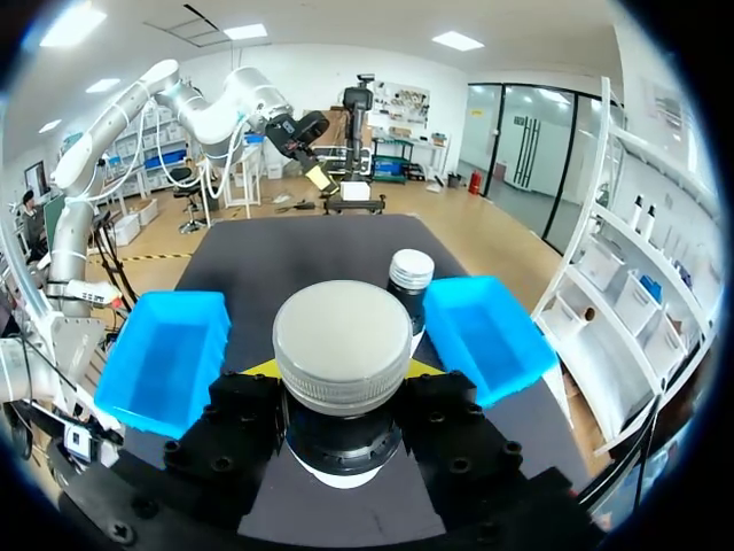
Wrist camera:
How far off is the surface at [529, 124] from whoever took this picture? 2.52 m
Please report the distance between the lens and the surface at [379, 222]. 0.75 m
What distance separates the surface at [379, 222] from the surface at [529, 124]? 3.83 m
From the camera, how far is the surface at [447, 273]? 0.55 m
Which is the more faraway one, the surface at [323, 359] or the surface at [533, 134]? the surface at [533, 134]
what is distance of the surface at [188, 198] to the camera 2.07 m
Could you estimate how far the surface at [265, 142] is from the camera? 3.52 m
